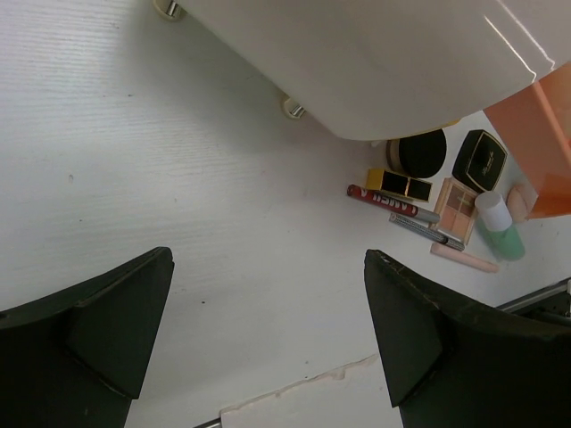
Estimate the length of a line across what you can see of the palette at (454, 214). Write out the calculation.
True span ≈ 6.4 cm
Opposite edges: (448, 235), (464, 186)
Span in pixels = √((464 - 448)² + (235 - 186)²) = 52 px
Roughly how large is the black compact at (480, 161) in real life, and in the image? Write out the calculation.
True span ≈ 6.9 cm
Opposite edges: (468, 186), (493, 136)
Span in pixels = √((493 - 468)² + (186 - 136)²) = 56 px
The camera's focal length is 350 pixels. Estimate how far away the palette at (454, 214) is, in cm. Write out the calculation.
Depth = focal length × true span / span in pixels = 350 × 6.4 / 52 = 43.1 cm
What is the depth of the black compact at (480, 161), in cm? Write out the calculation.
Depth = focal length × true span / span in pixels = 350 × 6.9 / 56 = 43.1 cm
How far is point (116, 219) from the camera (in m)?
0.270
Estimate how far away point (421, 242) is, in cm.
42.1
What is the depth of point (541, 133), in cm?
16.6
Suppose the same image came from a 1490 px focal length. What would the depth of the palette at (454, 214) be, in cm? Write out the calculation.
Depth = focal length × true span / span in pixels = 1490 × 6.4 / 52 = 183.4 cm
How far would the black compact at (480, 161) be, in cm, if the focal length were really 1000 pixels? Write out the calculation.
Depth = focal length × true span / span in pixels = 1000 × 6.9 / 56 = 123.2 cm
